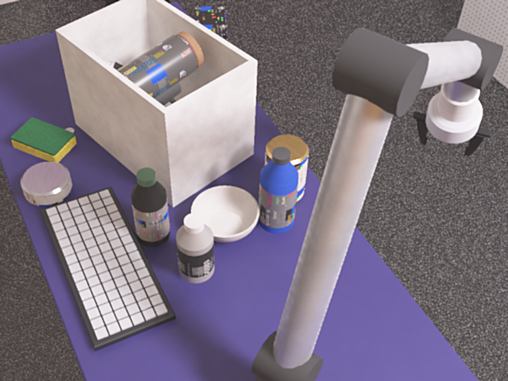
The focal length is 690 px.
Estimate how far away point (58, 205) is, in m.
1.20
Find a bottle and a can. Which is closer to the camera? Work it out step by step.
Bottle: pixel (195, 249), depth ≈ 105.4 cm
Can: pixel (46, 183), depth ≈ 120.8 cm
Comparison: 105.4 < 120.8
Answer: bottle
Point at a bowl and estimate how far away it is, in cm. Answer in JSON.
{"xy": [227, 212], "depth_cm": 121.6}
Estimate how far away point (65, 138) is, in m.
1.30
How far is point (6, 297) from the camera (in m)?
2.17
